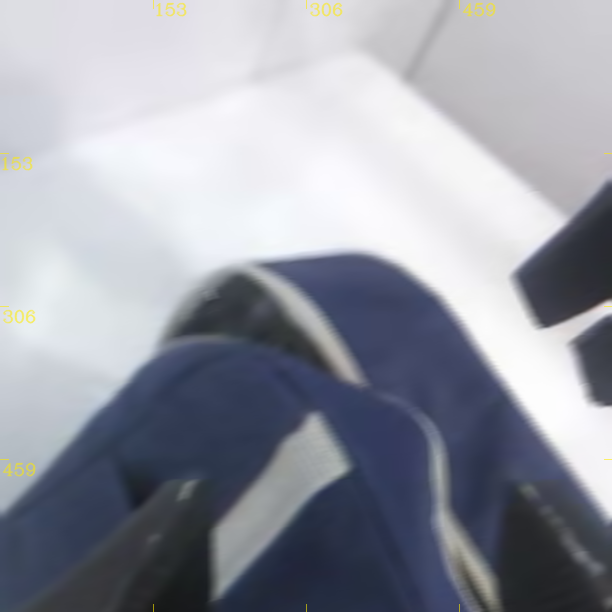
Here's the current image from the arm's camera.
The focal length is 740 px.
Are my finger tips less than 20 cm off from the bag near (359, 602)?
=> Yes.
